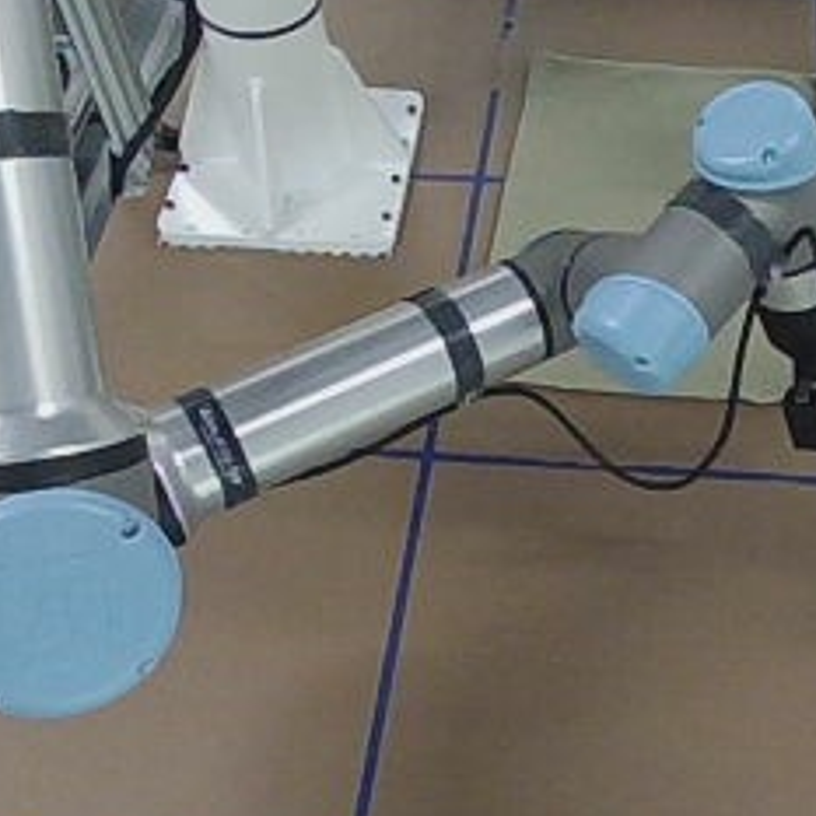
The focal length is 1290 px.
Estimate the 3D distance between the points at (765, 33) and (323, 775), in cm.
109.2
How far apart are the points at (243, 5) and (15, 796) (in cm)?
75.0
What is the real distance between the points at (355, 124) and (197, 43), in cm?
17.9
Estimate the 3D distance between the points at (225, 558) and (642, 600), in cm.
38.4
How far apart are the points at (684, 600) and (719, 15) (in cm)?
87.4
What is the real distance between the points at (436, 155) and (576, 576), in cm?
60.2
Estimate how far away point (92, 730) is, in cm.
108.7
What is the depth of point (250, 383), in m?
0.80
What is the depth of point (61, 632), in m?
0.61
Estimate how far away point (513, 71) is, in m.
1.60
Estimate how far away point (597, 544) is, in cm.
119.1
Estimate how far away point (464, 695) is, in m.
1.11
